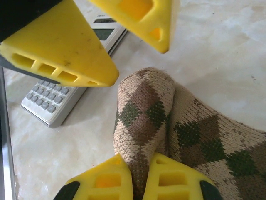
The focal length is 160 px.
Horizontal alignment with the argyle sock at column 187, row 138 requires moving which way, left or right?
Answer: Pretty sure it's right.
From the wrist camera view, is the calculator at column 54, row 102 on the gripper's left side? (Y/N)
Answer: Y.
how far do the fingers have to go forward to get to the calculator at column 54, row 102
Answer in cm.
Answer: 8.6 centimetres.
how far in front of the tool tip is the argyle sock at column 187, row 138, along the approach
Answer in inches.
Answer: Something like 0.5 inches.
